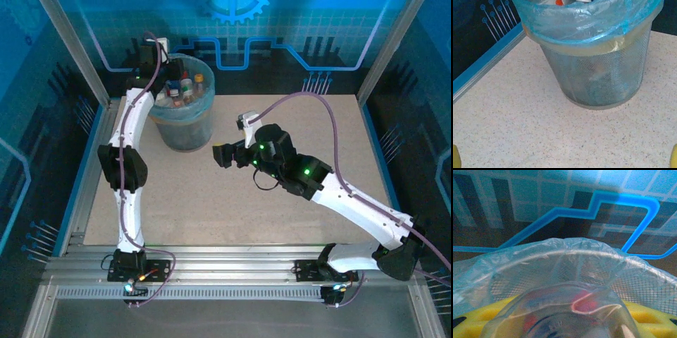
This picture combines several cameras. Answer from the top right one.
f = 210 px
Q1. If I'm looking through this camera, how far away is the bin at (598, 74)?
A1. 15.5 inches

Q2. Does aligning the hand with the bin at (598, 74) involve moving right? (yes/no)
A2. yes

